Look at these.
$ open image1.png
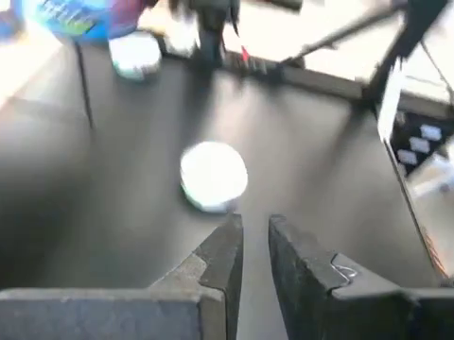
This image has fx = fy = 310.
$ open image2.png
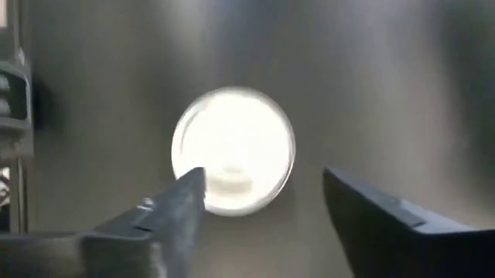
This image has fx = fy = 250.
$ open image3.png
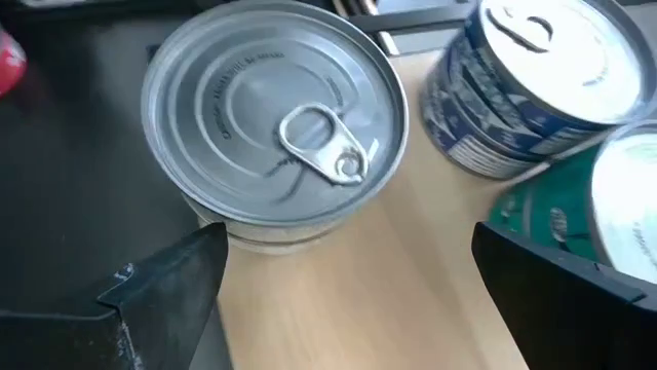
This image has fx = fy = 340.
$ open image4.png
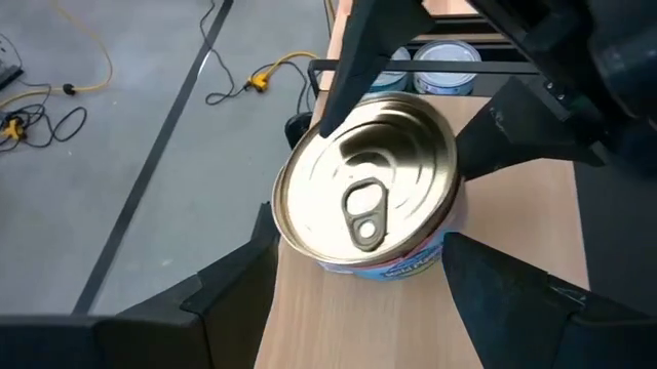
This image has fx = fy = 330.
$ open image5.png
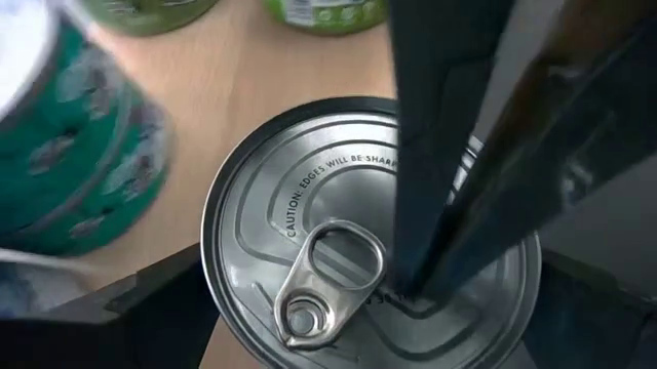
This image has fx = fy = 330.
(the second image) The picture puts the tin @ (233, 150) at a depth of 20.7 cm.
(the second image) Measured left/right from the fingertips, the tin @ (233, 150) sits 2.2 cm to the left.
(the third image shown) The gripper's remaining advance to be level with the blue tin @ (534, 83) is 4.2 cm.
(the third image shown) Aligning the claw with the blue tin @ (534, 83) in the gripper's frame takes 7.2 cm to the right and 4.7 cm up.
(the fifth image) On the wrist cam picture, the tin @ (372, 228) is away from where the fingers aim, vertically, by 1.8 cm up.
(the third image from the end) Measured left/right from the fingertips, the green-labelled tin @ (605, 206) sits 8.8 cm to the right.
